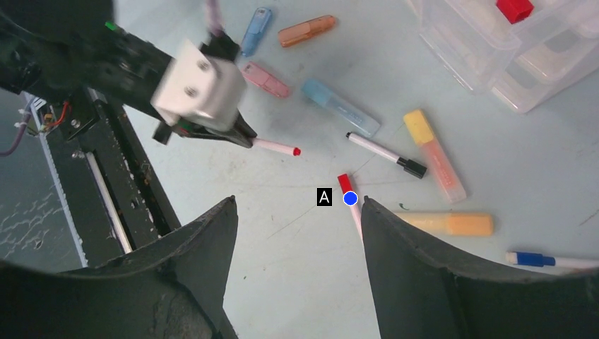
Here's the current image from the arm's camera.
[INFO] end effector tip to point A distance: 21.9 centimetres
